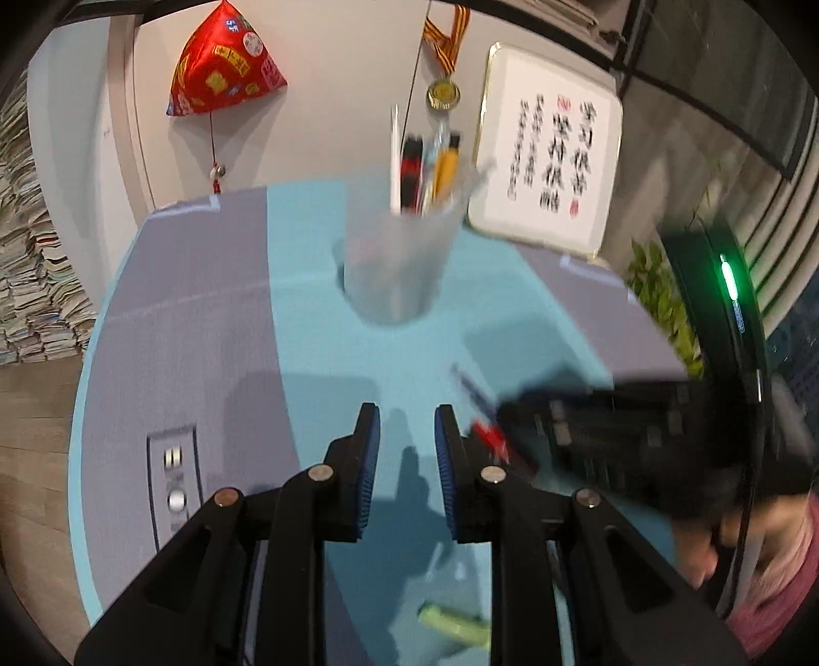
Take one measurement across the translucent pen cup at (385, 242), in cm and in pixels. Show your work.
Physical size ≈ 6.9 cm
Edge pixels: (345, 241), (452, 245)
Size in the image = sqrt((452 - 345)^2 + (245 - 241)^2) = 107 px
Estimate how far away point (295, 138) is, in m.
0.464
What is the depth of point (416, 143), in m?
0.186
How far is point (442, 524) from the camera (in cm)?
14.7
